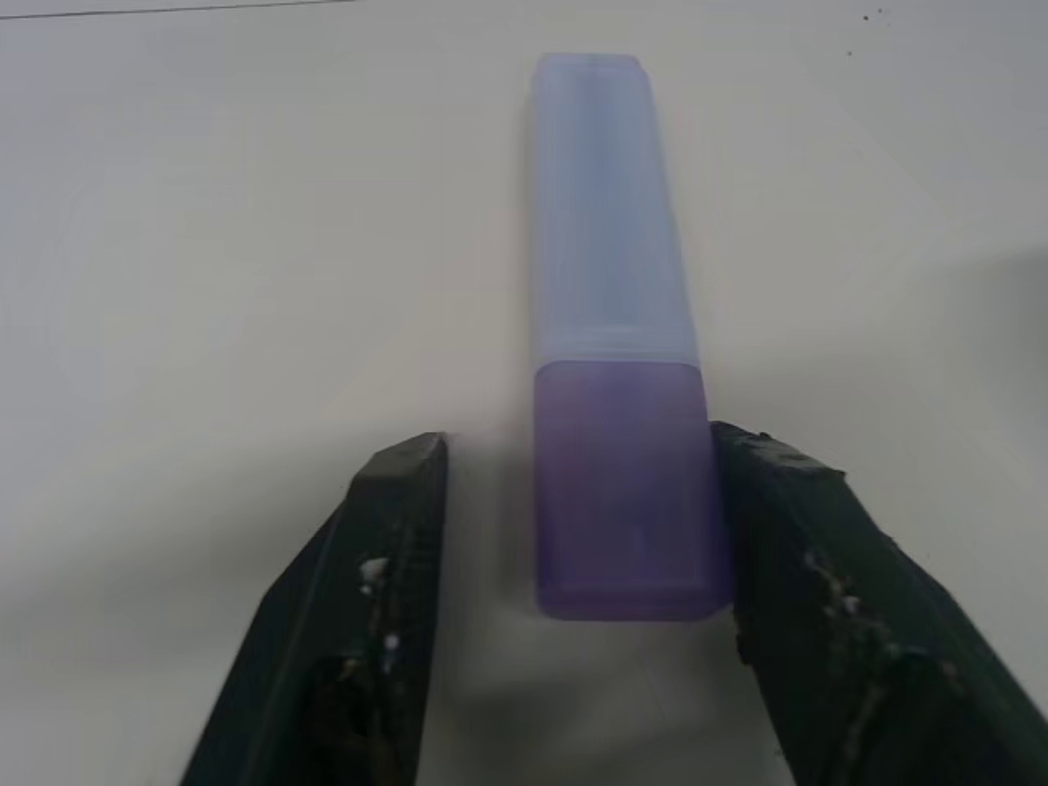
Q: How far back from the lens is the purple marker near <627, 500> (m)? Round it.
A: 0.09 meters.
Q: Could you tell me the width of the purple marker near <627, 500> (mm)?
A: 25 millimeters.
